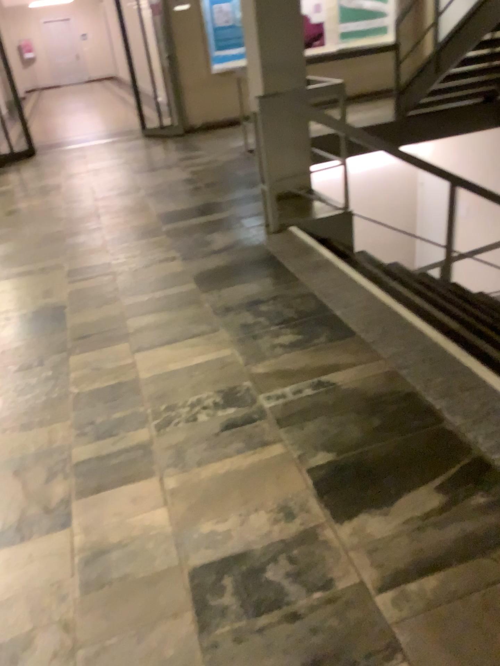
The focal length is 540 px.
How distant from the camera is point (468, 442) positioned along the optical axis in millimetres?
1881

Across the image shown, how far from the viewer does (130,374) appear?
2.52 meters

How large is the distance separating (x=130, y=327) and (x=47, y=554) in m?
1.43

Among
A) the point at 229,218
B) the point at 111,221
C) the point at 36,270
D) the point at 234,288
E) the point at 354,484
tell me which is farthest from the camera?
the point at 111,221

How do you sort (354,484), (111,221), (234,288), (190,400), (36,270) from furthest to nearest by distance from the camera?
(111,221), (36,270), (234,288), (190,400), (354,484)

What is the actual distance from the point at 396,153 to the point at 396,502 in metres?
3.28

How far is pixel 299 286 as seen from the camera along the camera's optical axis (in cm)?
315

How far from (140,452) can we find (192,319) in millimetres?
1033

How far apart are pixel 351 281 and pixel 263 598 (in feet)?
6.56

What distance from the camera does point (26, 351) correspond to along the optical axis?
9.45ft

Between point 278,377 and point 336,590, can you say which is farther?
point 278,377

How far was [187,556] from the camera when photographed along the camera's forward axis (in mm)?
1607

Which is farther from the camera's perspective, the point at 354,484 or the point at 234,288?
the point at 234,288

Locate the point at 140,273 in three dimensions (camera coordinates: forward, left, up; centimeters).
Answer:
(360, 72, 35)

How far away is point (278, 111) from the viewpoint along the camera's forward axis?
4.15m

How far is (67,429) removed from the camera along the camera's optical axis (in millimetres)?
2221

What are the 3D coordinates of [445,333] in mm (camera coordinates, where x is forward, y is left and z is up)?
(2701, -974, -36)

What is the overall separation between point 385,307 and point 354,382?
2.16ft

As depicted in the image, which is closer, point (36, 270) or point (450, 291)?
point (450, 291)

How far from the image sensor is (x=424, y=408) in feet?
6.78

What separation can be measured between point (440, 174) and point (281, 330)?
2.37 m

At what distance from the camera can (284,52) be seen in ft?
13.9

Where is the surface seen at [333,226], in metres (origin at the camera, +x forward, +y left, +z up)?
(4.18, -0.65, 0.76)
